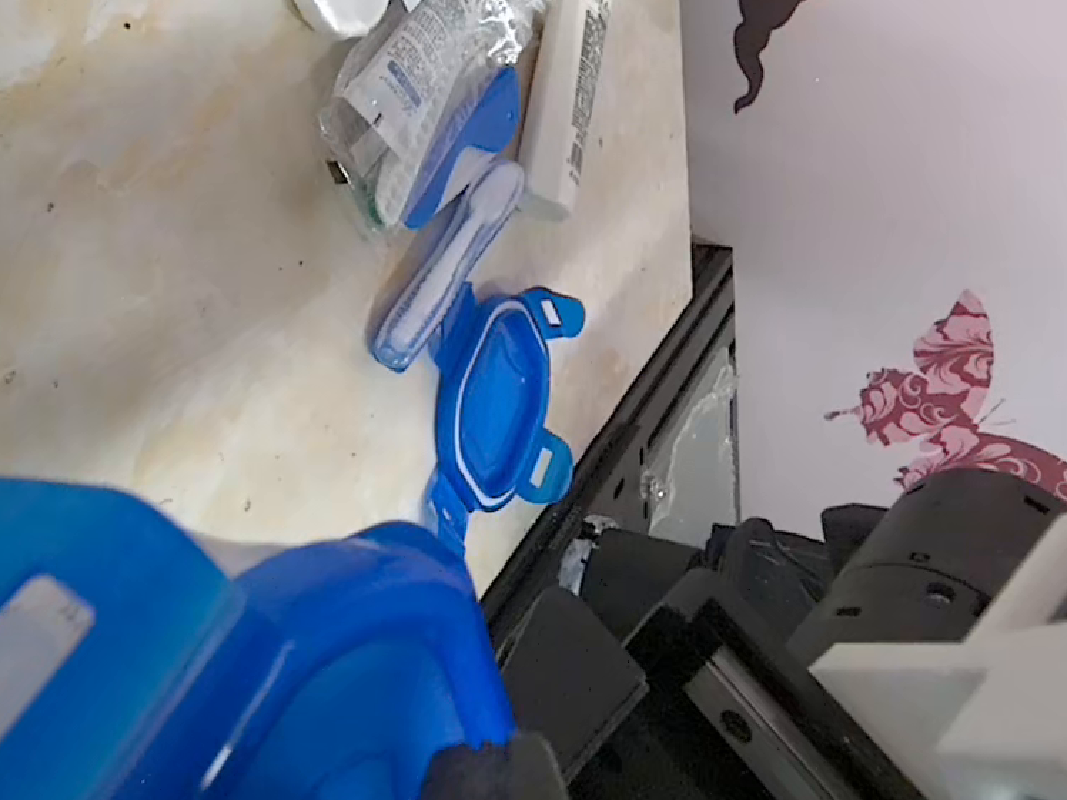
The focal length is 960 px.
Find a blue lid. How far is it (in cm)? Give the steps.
Position in the image: (499, 457)
Endpoints: (500, 506), (514, 296)
Size in pixels = sqrt((514 - 500)**2 + (506 - 296)**2) = 210 px
True size ~ 8.6 cm
Distance = focal length * true size / size in pixels = 960 * 8.6 / 210 = 39.3 cm
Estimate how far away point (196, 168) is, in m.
0.259
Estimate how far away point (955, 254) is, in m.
0.664
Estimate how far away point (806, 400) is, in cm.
76.0
